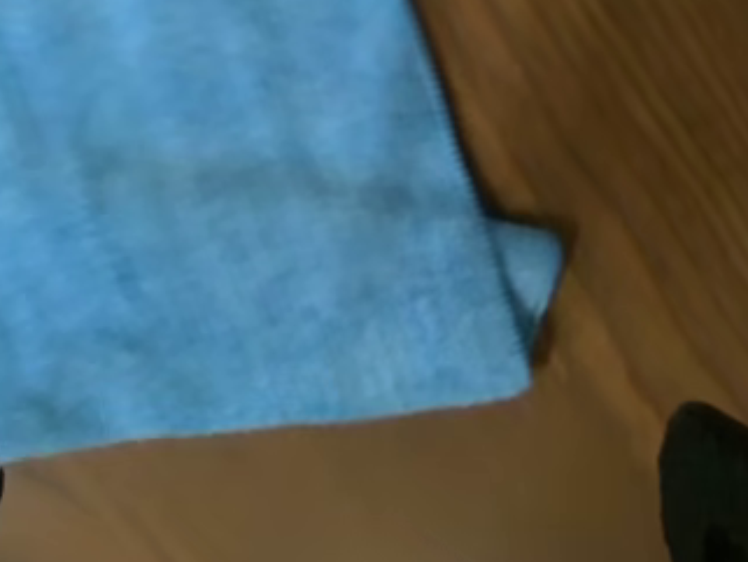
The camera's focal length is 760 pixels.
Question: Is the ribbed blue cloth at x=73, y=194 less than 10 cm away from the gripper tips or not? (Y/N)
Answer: N

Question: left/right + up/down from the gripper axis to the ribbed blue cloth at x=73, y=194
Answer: 8.7 cm left, 4.3 cm down

